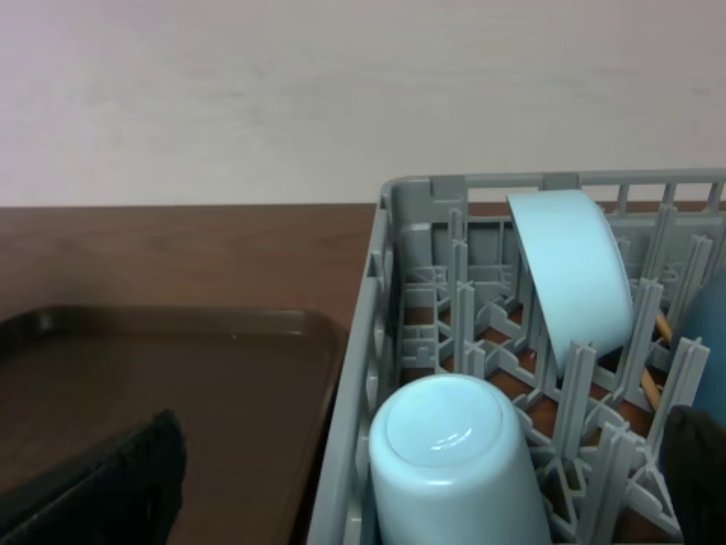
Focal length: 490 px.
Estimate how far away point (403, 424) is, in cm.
18.4
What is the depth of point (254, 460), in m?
0.290
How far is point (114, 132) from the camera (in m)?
0.596
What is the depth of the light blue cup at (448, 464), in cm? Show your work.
True span ~ 5.5 cm
Edge pixels: (373, 472), (528, 456)
Apparent span = sqrt((528 - 373)**2 + (472 - 456)**2) = 156 px
Distance = focal length * true span / apparent span = 490 * 5.5 / 156 = 17.3 cm
